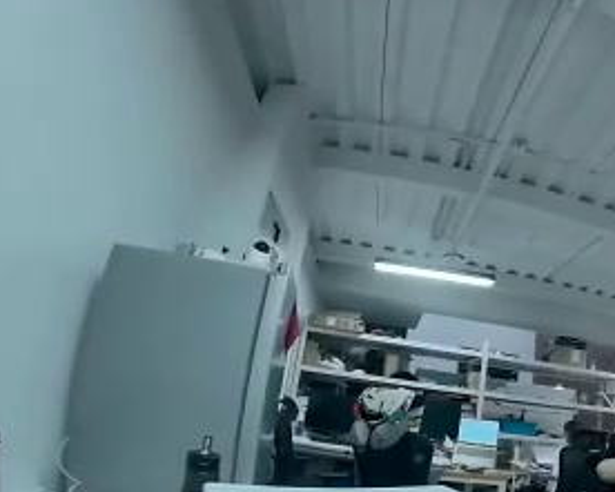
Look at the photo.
Q: how much behind the spot at pixel (241, 368) is the spot at pixel (609, 384)
[1] 6.0 ft [2] 11.3 ft
A: 1
Q: how much behind the spot at pixel (255, 455) is the spot at pixel (321, 161)
[1] 5.9 ft [2] 3.1 ft
A: 1
Q: how much behind the spot at pixel (250, 90) is the spot at pixel (609, 288)
[1] 1.6 ft [2] 0.8 ft [3] 3.1 ft
A: 3
Q: dist the spot at pixel (250, 90) to the spot at pixel (609, 288)?
[1] 53.6 ft [2] 13.4 ft [3] 26.8 ft
A: 2
Q: Tell me the distance between the spot at pixel (609, 384) and the spot at pixel (241, 368).
[1] 14.2 ft [2] 9.5 ft
A: 1
Q: depth of the spot at pixel (426, 156)
[1] 1.1 ft [2] 4.1 ft [3] 2.1 ft [4] 8.0 ft
A: 4
